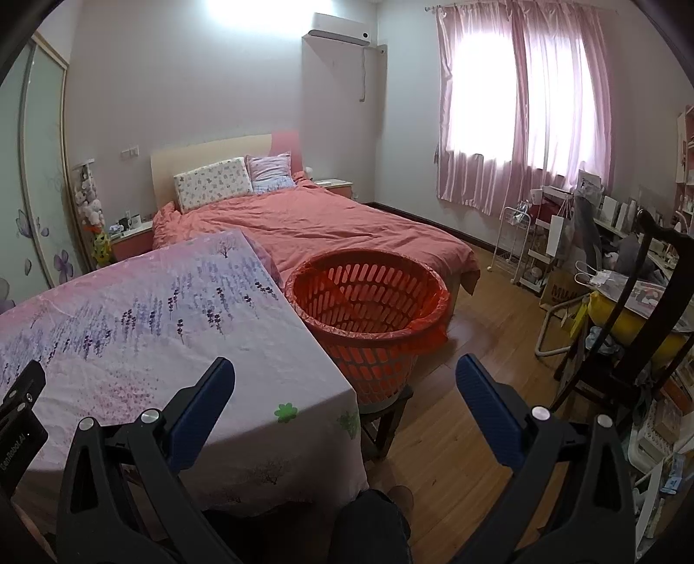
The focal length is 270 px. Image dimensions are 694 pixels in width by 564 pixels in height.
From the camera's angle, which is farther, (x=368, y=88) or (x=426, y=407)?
(x=368, y=88)

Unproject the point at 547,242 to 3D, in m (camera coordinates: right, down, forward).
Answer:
(1.489, -0.301, 1.556)

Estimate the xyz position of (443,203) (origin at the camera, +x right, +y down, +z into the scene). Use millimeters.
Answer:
(1033, -852, 2646)

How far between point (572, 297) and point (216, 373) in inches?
80.15

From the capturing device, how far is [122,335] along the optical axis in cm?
29.8

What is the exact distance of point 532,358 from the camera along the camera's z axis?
3.843ft

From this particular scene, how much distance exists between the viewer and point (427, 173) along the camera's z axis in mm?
2665

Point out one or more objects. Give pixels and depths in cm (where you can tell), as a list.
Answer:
- orange cover (330, 226): 144.1 cm
- dark chair (642, 330)
- orange slatted basket (371, 313): 62.1 cm

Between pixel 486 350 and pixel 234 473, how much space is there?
1.368 m

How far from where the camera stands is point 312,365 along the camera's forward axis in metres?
0.286

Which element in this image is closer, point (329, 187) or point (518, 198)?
point (518, 198)

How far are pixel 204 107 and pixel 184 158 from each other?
51.8 centimetres

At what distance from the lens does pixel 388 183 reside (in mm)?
3159

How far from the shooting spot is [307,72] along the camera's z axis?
2.162 metres

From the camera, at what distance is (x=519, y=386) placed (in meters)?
1.024

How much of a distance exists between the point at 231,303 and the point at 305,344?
5.89 inches

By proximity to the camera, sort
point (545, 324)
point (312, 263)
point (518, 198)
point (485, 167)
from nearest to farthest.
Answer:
point (312, 263), point (545, 324), point (518, 198), point (485, 167)

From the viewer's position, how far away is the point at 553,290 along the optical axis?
1455mm
